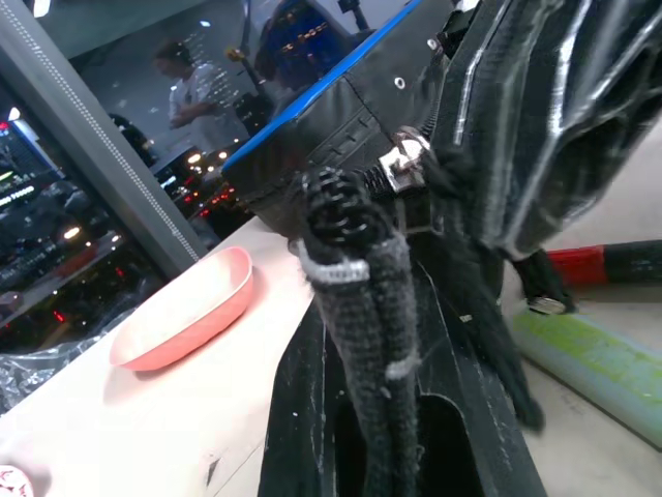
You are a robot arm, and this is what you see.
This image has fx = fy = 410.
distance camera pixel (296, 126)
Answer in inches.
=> 15.0
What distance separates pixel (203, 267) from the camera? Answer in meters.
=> 0.442
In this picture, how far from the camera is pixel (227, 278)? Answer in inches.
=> 16.8
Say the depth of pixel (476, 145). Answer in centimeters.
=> 6.1
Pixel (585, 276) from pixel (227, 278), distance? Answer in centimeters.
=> 33.0
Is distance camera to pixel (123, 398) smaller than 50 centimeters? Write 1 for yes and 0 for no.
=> 1
